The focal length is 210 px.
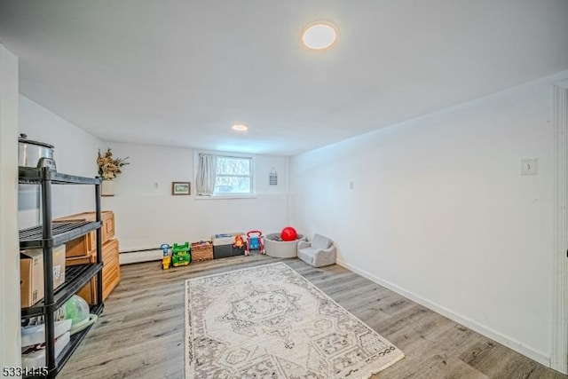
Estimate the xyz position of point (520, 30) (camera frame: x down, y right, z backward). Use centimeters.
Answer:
(-86, 129, -112)

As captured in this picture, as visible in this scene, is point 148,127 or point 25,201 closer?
point 25,201

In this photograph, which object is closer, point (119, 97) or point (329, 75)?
point (329, 75)

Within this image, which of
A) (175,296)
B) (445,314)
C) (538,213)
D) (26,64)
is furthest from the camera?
(175,296)

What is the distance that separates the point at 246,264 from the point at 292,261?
0.87 meters

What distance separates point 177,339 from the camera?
1.91 metres

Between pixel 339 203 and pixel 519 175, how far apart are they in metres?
2.27

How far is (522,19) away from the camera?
1.05m

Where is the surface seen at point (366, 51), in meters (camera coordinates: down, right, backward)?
(-0.85, 0.50, -1.27)

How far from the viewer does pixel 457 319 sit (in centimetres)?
215

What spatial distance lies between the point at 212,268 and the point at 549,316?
391cm

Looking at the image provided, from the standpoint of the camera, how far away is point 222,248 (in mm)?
4184

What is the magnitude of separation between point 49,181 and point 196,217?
9.85 feet

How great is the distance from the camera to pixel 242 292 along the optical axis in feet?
9.00

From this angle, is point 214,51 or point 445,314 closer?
point 214,51

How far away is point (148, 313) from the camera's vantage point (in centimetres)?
230

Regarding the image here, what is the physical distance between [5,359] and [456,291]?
3.54 m

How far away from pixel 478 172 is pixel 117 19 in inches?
117

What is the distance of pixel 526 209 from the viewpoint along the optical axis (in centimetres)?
173

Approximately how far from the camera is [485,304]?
77.4 inches

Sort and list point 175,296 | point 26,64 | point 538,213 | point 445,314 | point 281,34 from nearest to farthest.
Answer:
point 281,34
point 26,64
point 538,213
point 445,314
point 175,296

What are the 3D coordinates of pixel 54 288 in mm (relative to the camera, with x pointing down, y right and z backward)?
(773, -1801, -1620)

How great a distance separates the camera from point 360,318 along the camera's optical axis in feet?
7.21
